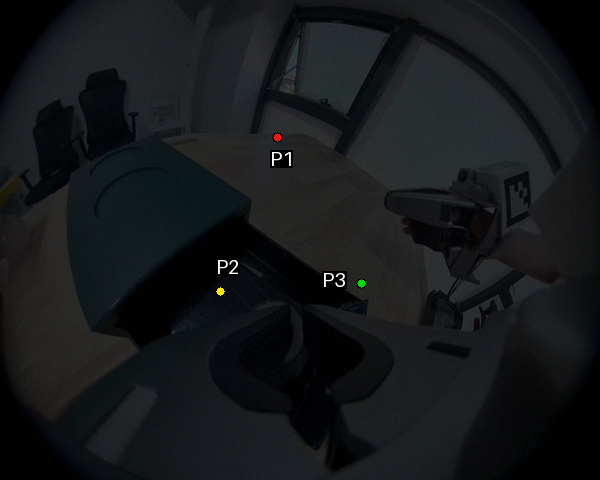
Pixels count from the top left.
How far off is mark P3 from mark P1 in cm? about 60.0 centimeters
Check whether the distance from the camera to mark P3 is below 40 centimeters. yep
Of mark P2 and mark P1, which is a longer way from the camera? mark P1
